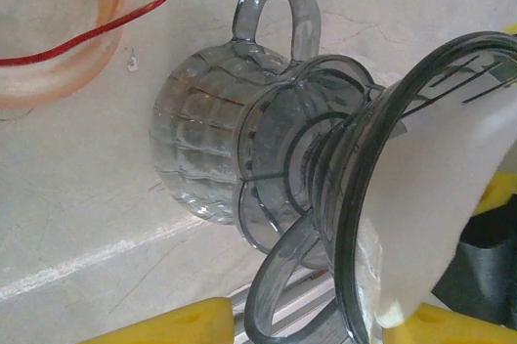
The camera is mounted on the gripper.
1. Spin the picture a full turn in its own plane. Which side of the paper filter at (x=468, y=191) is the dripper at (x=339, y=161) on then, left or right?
left
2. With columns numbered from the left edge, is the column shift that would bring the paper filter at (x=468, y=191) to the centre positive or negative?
negative
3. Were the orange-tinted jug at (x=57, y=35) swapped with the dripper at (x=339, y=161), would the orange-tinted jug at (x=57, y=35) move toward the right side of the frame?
yes
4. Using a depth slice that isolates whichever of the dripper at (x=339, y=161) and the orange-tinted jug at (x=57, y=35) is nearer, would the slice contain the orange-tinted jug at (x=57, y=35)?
no
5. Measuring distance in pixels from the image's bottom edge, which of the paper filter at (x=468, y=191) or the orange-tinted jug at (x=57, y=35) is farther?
the orange-tinted jug
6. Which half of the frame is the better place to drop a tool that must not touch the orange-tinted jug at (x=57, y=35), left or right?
right
